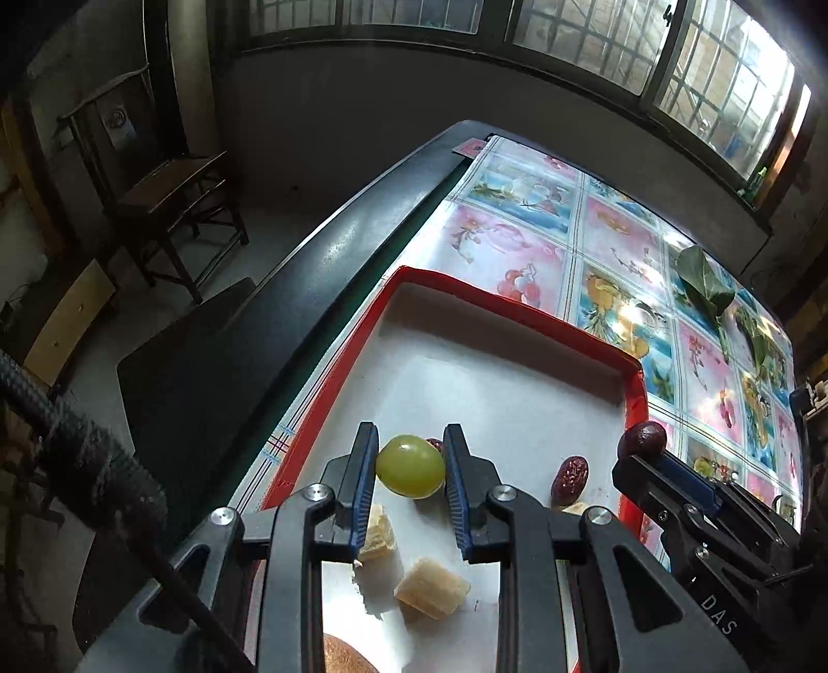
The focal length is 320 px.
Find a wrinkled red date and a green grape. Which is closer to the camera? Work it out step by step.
Wrinkled red date: at (570, 480), depth ~ 16.0 cm
Green grape: at (409, 466), depth ~ 10.7 cm
Compare the depths: 10.7 < 16.0
Closer to the camera: green grape
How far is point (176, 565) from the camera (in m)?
0.045
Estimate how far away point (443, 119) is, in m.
0.982
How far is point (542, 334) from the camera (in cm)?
21.9
